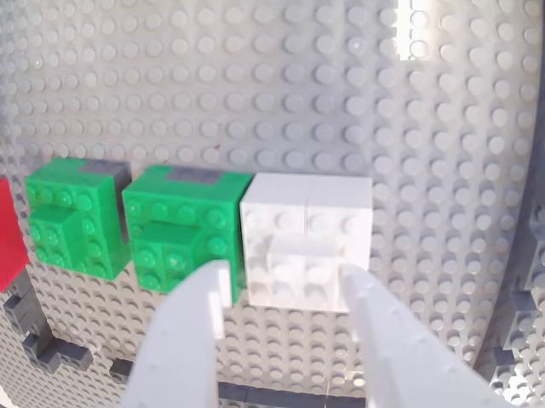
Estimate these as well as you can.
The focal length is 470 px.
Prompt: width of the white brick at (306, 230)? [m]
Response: 0.033 m

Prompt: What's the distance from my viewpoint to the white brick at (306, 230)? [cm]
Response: 11.5 cm

